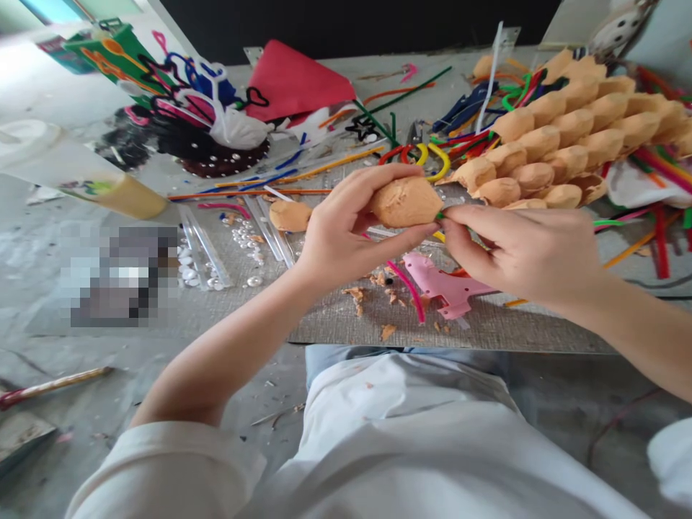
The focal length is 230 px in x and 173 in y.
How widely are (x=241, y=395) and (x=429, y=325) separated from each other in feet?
4.090

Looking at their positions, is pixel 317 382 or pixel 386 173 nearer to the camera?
pixel 386 173

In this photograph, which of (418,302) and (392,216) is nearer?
(392,216)

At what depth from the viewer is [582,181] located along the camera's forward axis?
26.0 cm

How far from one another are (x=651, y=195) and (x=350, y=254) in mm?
376

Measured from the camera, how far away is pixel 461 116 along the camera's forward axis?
36.8 cm

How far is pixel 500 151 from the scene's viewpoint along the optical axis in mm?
270

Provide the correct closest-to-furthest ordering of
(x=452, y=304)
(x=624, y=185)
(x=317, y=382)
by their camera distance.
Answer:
(x=452, y=304) → (x=624, y=185) → (x=317, y=382)

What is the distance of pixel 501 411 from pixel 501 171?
42.1 cm

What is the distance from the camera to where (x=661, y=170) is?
23.3 centimetres

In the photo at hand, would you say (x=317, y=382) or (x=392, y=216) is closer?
(x=392, y=216)

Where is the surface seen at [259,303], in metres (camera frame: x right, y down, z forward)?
(-0.073, 0.050, 0.211)

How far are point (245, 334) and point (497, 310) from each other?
252 mm

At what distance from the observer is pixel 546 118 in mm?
272

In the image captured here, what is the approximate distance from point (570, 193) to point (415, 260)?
20.6 centimetres

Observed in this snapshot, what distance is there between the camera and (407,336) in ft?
0.769

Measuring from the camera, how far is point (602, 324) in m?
0.136

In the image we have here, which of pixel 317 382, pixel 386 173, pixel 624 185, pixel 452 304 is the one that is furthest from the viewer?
pixel 317 382

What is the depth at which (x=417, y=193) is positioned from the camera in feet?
0.473

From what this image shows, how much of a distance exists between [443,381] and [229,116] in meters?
0.643

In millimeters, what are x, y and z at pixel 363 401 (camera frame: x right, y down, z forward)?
(31, 298, 357)

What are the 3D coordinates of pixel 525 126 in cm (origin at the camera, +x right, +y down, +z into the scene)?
(24.4, -23.9, 27.7)

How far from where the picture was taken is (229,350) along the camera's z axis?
213 millimetres
